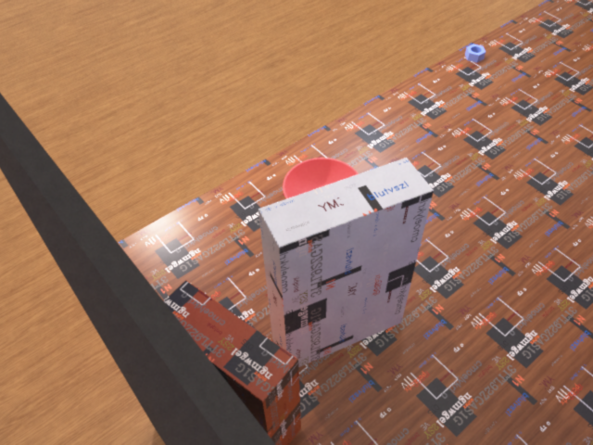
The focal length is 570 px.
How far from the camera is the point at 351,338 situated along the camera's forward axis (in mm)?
845

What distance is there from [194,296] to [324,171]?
46.9 cm

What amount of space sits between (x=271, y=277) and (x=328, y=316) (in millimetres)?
110

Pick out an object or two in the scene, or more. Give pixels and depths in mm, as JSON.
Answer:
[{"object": "box", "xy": [343, 259], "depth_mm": 672}, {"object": "nut", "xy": [474, 53], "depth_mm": 1294}]

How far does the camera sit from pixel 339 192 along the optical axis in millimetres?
647

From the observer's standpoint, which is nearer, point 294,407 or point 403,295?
point 294,407

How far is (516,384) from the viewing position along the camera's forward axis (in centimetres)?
81.4

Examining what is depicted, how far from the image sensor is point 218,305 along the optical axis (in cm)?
66.3

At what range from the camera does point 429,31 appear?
8.899 feet

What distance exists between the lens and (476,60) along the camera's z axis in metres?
1.301

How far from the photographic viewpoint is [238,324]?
0.647 meters

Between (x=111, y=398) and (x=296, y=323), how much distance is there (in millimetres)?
1061

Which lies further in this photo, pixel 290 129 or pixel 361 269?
pixel 290 129

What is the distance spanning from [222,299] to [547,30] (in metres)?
1.054

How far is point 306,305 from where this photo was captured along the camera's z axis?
71.4 centimetres

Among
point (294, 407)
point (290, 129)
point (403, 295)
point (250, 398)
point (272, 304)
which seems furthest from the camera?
point (290, 129)

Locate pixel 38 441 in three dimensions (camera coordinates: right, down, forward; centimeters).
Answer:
(-68.0, 57.8, 152.4)

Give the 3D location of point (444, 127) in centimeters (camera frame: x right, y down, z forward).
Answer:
(30.4, -19.5, 116.6)
